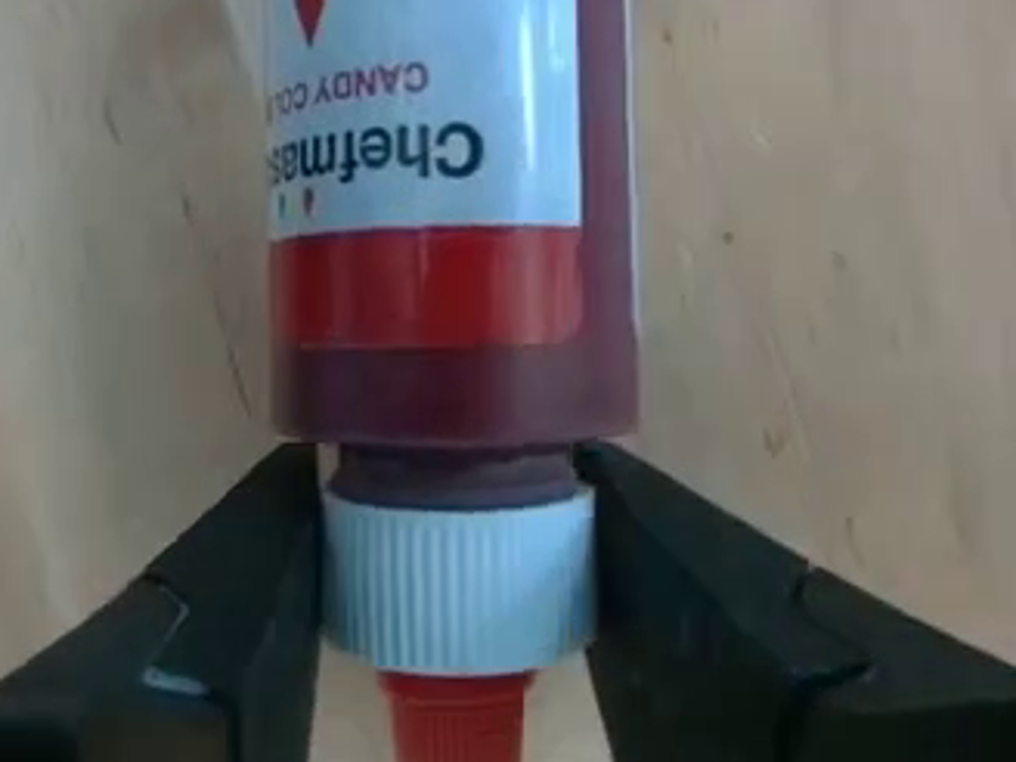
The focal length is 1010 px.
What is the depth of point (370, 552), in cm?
8.7
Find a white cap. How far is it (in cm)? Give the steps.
Location: (459, 583)
Edge pixels: (458, 512), (458, 673)
Size in pixels = 673 - 512 = 161 px
Actual size: about 1.4 cm
Depth = focal length * actual size / size in pixels = 1010 * 1.4 / 161 = 8.8 cm
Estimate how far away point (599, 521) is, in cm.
9.5
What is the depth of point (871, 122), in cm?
10.5
